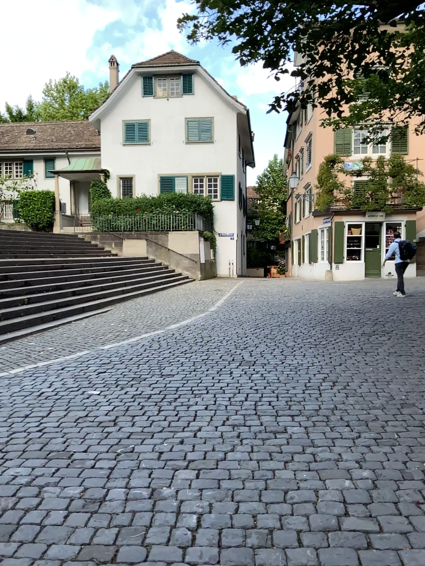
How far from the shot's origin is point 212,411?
13.5 feet

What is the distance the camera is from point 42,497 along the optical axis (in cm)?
275

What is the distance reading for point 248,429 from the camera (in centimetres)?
370

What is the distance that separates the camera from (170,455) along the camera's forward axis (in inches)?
128

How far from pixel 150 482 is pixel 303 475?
37.3 inches

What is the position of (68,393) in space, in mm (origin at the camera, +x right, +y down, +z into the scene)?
(-1444, 1120, 4688)

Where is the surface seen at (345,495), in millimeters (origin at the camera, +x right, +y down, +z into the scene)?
(753, 1222, 2682)

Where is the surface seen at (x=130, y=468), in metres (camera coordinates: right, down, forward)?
(-0.54, 1.22, 3.07)

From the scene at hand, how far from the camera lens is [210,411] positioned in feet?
13.5

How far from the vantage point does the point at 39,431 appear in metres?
3.74

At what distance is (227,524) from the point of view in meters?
2.43

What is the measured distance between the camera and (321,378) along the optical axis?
16.1 feet

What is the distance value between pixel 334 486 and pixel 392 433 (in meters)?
0.94

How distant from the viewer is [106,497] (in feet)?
8.94

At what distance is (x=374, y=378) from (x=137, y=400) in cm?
240
